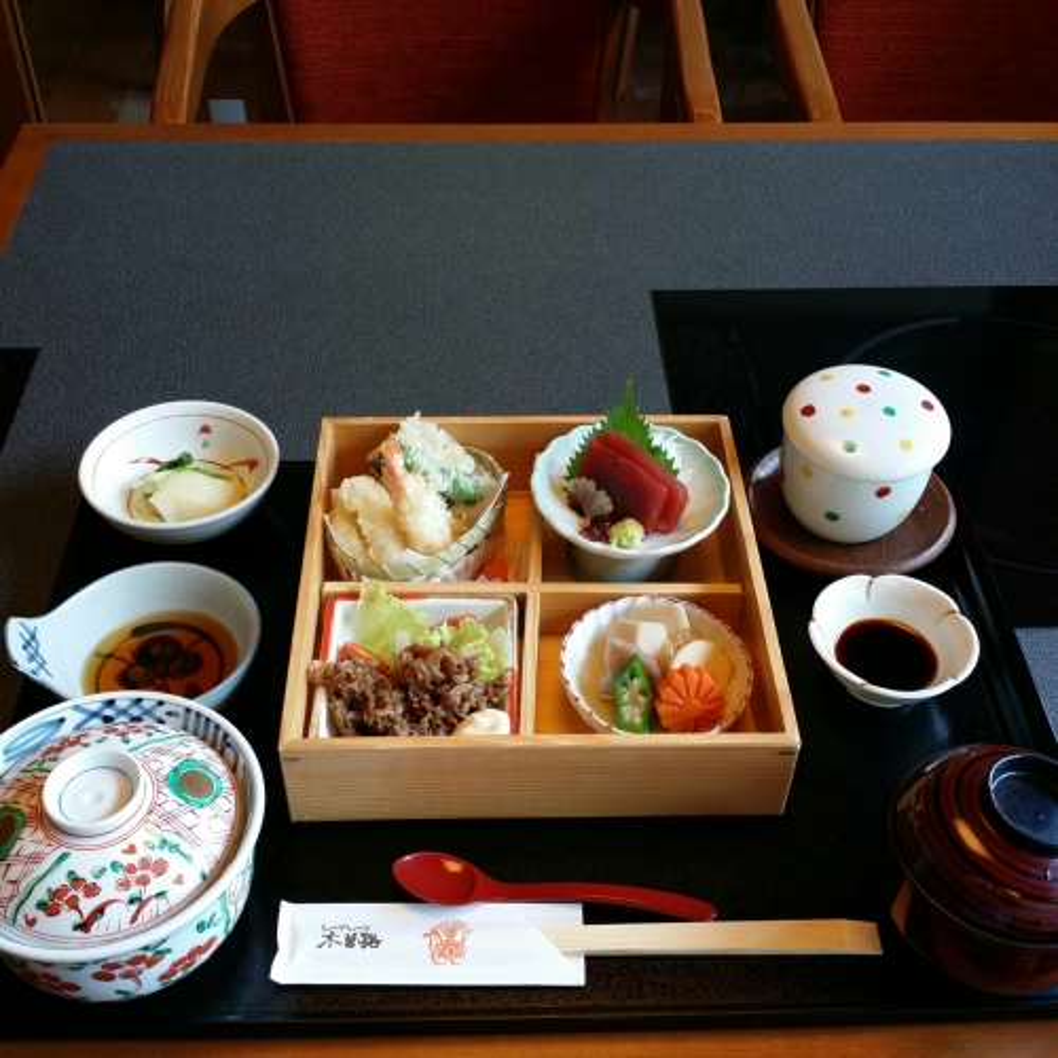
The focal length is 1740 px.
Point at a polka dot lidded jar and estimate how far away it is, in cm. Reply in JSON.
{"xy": [860, 449], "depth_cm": 79.1}
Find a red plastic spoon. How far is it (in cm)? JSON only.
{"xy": [483, 887], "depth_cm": 69.2}
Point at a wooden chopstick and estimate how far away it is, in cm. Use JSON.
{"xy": [722, 940], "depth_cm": 67.8}
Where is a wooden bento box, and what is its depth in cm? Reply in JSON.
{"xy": [542, 699], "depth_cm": 76.7}
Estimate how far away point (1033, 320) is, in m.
0.992
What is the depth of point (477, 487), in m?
0.821
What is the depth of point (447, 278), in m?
1.028
